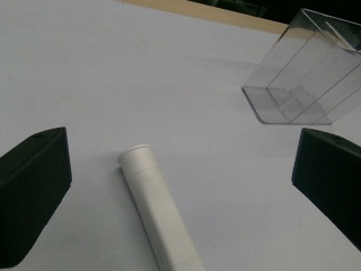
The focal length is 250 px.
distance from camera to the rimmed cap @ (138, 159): 16.7 centimetres
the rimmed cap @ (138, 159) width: 2.4 centimetres
